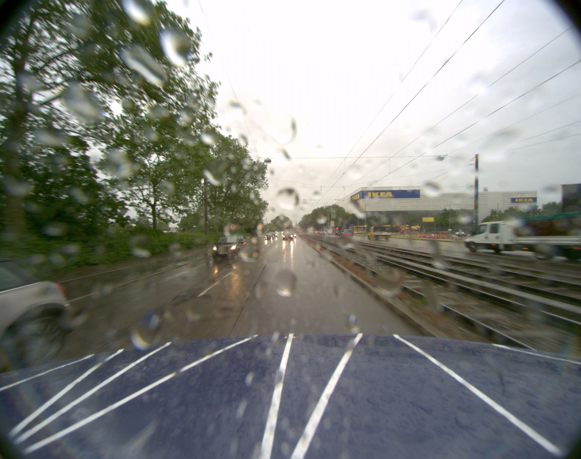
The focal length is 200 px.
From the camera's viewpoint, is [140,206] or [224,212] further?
[224,212]

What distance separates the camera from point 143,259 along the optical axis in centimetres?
1328

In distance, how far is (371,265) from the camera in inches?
393

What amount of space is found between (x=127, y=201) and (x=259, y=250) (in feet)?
34.8

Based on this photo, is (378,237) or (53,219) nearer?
(53,219)

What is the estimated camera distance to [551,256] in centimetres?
1059

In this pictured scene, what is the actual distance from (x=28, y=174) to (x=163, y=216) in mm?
9080

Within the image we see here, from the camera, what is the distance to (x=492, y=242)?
532 inches

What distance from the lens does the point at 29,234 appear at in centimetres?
820

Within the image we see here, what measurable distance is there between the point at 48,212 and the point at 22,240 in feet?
4.83

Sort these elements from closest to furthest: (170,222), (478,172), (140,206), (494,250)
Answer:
(494,250), (170,222), (140,206), (478,172)

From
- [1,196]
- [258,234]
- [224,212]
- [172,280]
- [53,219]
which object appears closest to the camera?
[172,280]

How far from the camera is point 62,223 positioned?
9766mm

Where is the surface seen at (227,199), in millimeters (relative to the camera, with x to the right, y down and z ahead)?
(-11538, -5828, 36808)

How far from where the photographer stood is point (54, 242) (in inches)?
374

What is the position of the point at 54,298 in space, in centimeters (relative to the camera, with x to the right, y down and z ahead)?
(-326, 91, 280)

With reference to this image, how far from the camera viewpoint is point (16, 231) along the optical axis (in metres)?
8.23

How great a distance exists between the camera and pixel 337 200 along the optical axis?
26425 millimetres

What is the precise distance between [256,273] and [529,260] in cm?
1435

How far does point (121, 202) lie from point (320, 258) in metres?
18.3

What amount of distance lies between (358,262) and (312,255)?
3.07 meters

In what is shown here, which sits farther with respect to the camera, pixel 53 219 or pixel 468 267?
pixel 53 219

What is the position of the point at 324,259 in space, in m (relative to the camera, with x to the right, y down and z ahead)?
(1.82, 1.50, 11.23)
